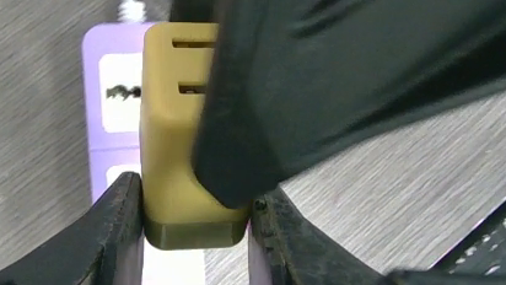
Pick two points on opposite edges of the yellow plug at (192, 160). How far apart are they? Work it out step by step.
Real span ≈ 5.3 cm
Edge pixels: (184, 24), (198, 247)
Span in pixels = sqrt((198 - 184)^2 + (247 - 24)^2) = 223 px
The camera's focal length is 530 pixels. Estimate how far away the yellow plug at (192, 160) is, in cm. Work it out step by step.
Depth = focal length * real span / span in pixels = 530 * 5.3 / 223 = 12.6 cm
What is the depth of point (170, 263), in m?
0.241
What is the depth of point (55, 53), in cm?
25.9
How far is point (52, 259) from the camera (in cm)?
8.5
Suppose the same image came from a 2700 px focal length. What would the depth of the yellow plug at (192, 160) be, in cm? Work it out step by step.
Depth = focal length * real span / span in pixels = 2700 * 5.3 / 223 = 64.2 cm
